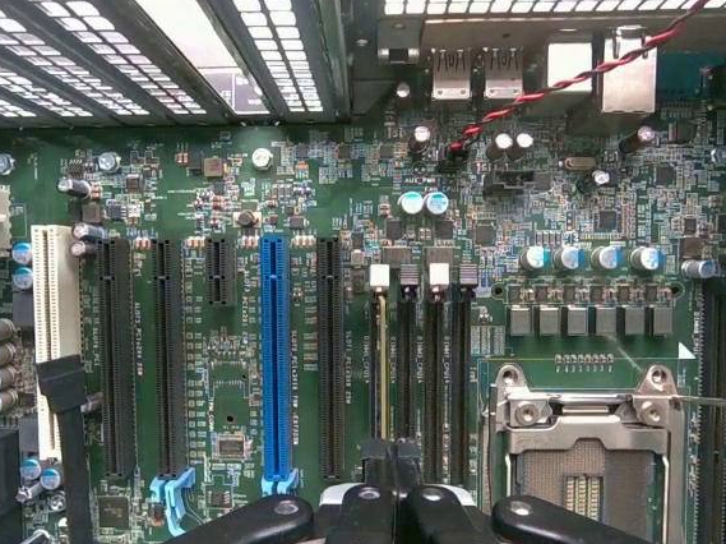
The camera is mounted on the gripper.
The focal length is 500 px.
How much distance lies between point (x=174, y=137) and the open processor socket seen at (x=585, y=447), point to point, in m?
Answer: Straight line: 0.194 m.
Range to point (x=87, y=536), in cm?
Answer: It's roughly 18.7 cm from the lens.
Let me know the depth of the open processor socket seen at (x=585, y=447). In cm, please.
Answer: About 18.6 cm from the camera.
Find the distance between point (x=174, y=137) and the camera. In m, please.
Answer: Maybe 0.191 m.
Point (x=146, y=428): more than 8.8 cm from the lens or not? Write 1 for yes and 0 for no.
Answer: 1
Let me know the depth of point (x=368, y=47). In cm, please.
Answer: I'd estimate 16.7 cm.
